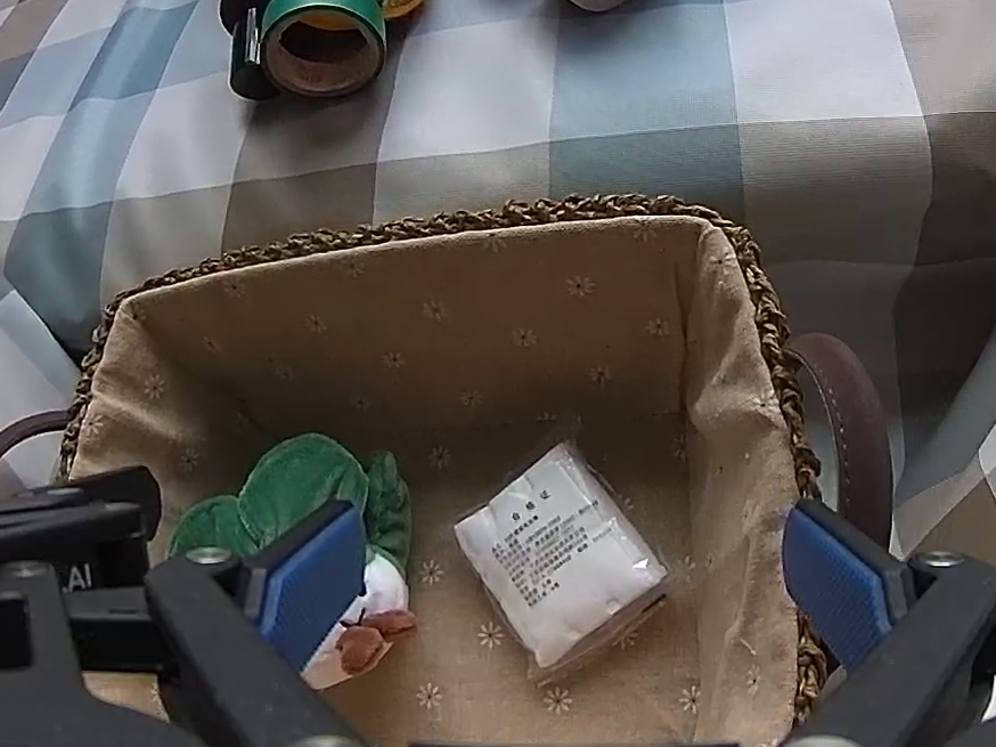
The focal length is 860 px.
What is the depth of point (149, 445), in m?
0.281
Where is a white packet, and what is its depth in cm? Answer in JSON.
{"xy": [565, 567], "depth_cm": 26.5}
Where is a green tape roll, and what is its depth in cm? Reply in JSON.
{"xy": [318, 27], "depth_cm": 30.4}
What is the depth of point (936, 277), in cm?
28.1
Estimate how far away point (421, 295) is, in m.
0.279
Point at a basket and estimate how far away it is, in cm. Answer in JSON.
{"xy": [622, 325], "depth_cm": 28.3}
